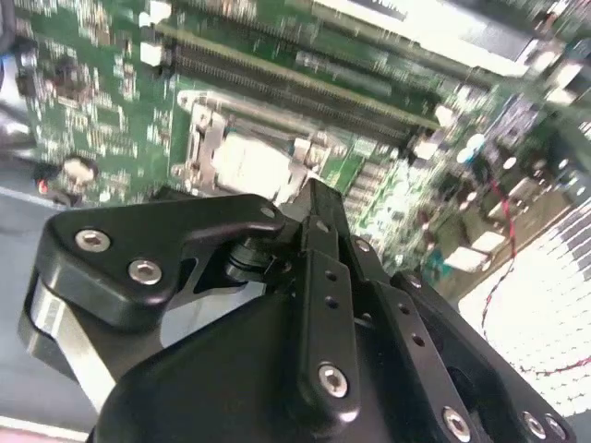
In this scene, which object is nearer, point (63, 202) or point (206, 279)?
point (206, 279)

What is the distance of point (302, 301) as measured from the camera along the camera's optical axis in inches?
3.14

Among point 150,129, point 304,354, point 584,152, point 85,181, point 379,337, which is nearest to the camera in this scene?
point 304,354

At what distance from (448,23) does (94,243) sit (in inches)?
4.30

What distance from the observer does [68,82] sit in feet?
0.674

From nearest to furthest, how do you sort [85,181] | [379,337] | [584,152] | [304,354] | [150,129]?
[304,354] → [379,337] → [584,152] → [150,129] → [85,181]

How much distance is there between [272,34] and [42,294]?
15.5 cm

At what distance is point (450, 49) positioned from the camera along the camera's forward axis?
0.109 meters

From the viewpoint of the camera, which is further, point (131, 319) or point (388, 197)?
point (388, 197)

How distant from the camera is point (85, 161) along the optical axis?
24.9cm

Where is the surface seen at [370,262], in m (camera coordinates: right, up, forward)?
(0.024, -0.014, 0.117)

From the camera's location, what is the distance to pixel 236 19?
0.578 ft

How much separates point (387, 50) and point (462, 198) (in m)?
0.105

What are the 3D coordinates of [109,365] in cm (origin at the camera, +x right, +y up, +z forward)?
(-3.2, -2.5, 6.2)

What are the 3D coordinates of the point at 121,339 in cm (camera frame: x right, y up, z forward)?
(-3.2, -2.2, 6.8)

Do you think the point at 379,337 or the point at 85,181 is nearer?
the point at 379,337

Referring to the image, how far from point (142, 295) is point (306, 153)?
17.0 cm

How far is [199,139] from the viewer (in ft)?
0.734

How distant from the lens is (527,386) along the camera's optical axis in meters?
0.086

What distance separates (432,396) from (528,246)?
0.595ft

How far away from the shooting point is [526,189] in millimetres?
210

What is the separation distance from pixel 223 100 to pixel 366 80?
8.1cm

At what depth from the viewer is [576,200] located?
0.188 m
